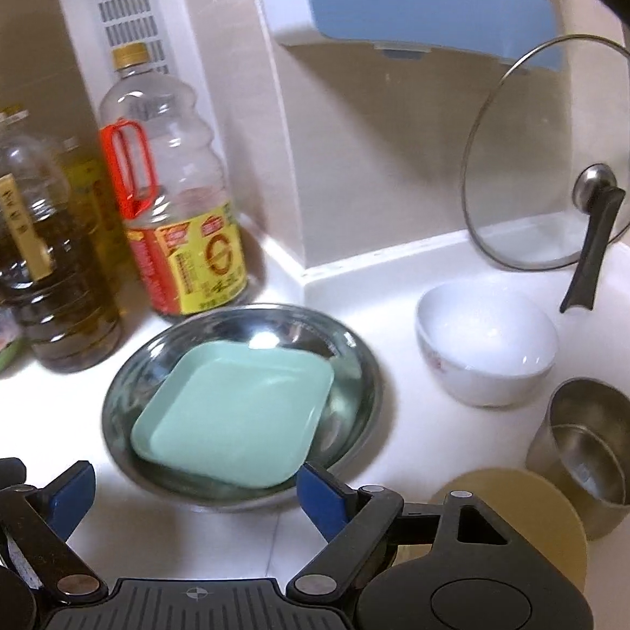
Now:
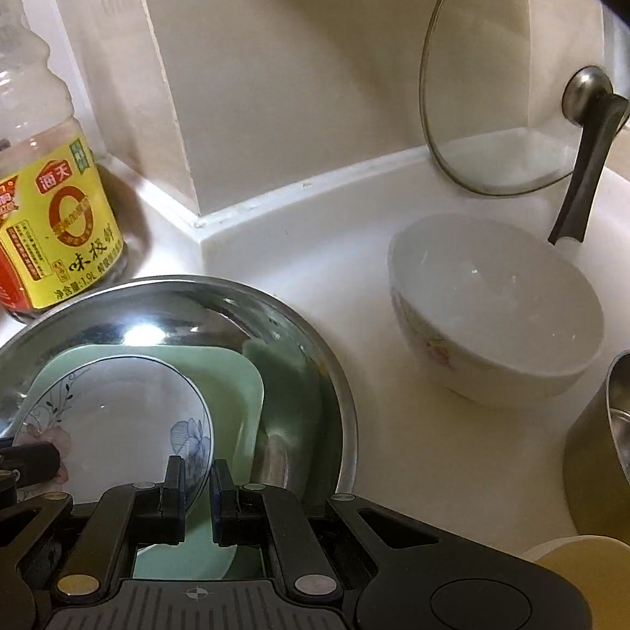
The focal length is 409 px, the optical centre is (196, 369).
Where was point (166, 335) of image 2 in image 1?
[274, 342]
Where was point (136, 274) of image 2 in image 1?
[255, 300]
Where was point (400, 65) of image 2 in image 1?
[451, 168]
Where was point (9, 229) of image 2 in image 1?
[177, 256]
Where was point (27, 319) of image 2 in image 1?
[174, 319]
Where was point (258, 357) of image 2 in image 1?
[332, 358]
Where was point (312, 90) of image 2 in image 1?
[386, 189]
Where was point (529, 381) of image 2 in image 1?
[488, 379]
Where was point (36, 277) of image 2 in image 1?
[188, 291]
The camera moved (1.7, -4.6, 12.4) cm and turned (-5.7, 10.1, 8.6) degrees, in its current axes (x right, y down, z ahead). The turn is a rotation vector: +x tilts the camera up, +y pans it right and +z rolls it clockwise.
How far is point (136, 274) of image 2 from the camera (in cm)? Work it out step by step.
In image 1: (255, 300)
Lens distortion: small
Without the rotation = (255, 300) rotated by (5.7, -10.1, -8.6) degrees = (169, 255)
Disparity in x = 169 − 136 = 33 px
Pixels from centre = 169 − 196 = -27 px
Depth = (focal length × move right − pixels from centre × move ahead) ÷ disparity = (409 × 1.7 − (-27) × 12.4) ÷ 33 = (695.3 − (-334.8)) ÷ 33 = 1030.1 ÷ 33 = 31.2 cm
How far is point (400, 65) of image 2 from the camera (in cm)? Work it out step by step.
In image 1: (451, 168)
Lens distortion: too large to triangulate
Depth ≈ 20.7 cm
